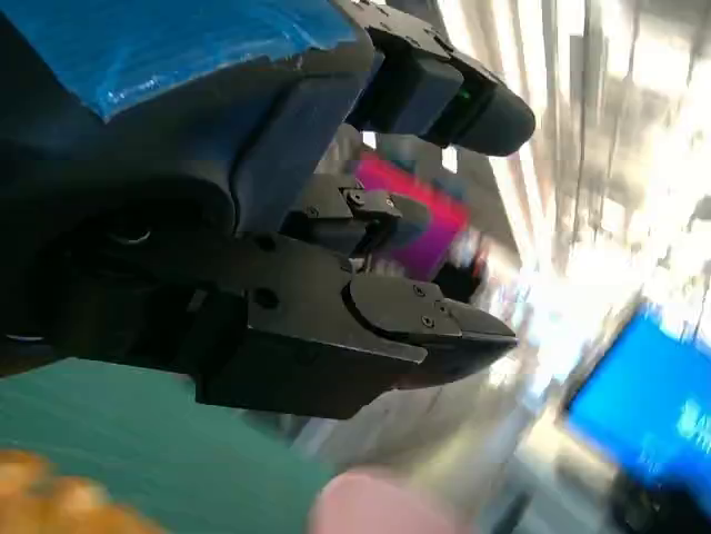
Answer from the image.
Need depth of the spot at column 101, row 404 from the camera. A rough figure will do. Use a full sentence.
The spot at column 101, row 404 lies at roughly 33 centimetres from the camera.
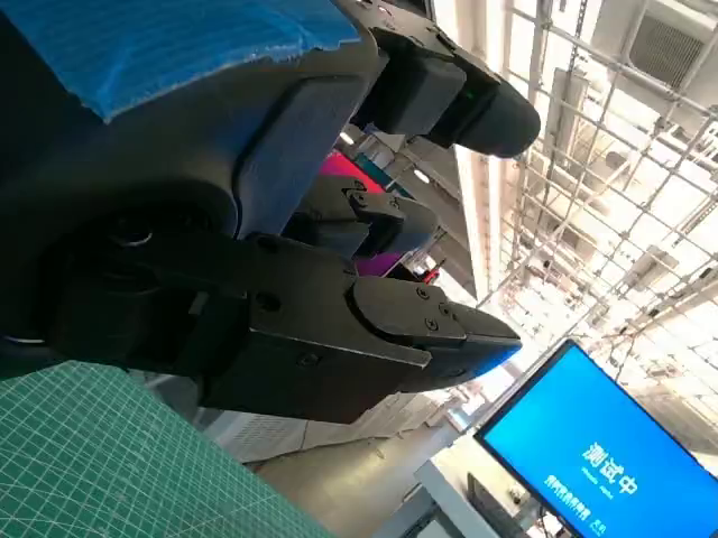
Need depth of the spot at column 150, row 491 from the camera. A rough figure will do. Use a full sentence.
The spot at column 150, row 491 lies at roughly 32 centimetres from the camera.
